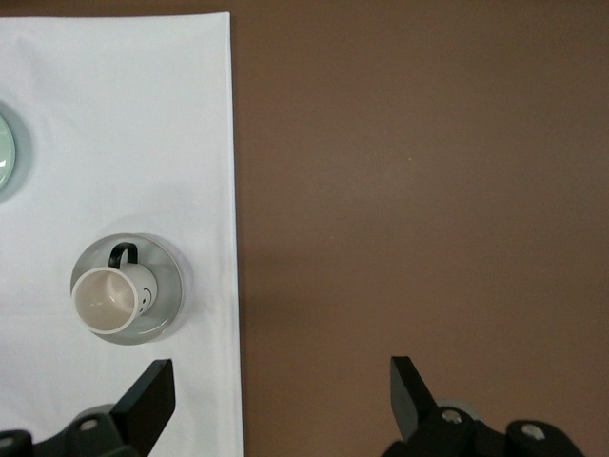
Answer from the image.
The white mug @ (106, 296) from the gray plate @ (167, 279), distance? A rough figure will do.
0.10m.
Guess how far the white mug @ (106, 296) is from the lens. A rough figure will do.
0.59m.
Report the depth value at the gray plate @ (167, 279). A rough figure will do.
0.60m.
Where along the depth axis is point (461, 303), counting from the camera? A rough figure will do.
0.60m.
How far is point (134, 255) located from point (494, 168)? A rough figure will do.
0.59m.
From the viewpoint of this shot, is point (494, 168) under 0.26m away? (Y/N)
N.
